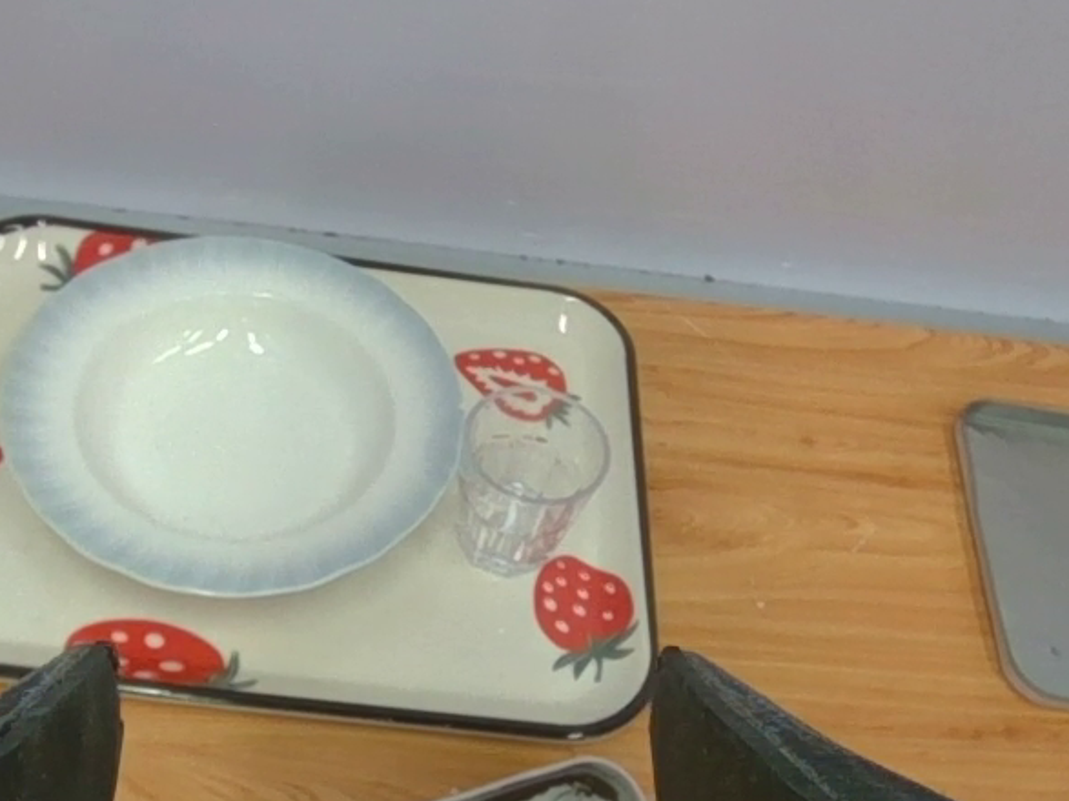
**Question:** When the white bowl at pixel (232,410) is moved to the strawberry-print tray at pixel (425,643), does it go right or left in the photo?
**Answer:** right

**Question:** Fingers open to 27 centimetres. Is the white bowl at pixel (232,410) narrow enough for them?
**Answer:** yes

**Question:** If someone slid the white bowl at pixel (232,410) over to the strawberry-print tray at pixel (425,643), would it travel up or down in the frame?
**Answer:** down

